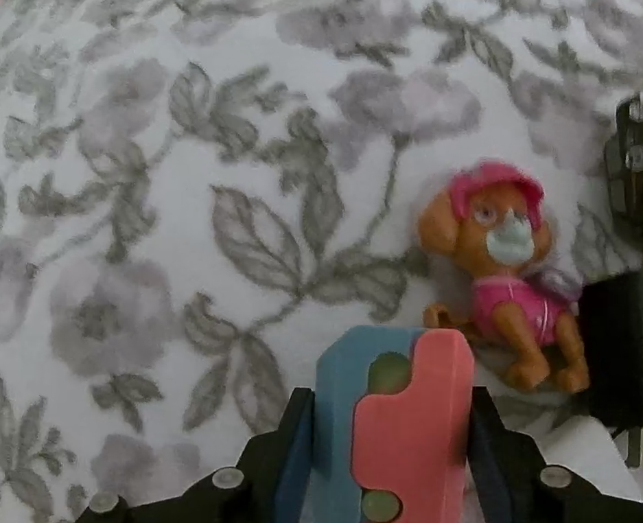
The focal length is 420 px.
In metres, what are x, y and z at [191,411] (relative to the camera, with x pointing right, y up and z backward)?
(-0.051, -0.056, -0.150)

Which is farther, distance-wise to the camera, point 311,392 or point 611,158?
point 611,158

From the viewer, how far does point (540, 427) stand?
0.420ft

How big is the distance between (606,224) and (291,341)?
0.458 feet

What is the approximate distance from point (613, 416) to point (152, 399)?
0.17 meters

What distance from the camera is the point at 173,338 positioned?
0.528 ft

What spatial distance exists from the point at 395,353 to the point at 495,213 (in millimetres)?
58

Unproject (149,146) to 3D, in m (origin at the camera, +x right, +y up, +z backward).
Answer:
(-0.089, 0.059, -0.198)

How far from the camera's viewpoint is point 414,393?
0.10m

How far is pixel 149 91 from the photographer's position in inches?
8.42

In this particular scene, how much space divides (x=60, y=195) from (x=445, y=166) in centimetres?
20.0

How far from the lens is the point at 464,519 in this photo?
0.396ft

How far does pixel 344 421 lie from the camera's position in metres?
0.10

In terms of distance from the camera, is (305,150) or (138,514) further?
(305,150)

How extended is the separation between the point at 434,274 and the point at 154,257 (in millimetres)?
118

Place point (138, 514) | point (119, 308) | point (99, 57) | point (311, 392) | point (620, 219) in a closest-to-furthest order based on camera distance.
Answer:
point (138, 514), point (311, 392), point (620, 219), point (119, 308), point (99, 57)

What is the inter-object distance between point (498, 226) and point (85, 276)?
177 mm

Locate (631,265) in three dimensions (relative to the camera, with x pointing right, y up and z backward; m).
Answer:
(0.128, 0.000, -0.142)

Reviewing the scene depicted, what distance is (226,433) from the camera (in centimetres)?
14.5

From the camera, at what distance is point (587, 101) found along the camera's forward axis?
0.565 ft

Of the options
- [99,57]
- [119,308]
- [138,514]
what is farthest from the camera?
[99,57]

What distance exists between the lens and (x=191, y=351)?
0.16m

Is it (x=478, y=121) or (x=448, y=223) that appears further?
(x=478, y=121)
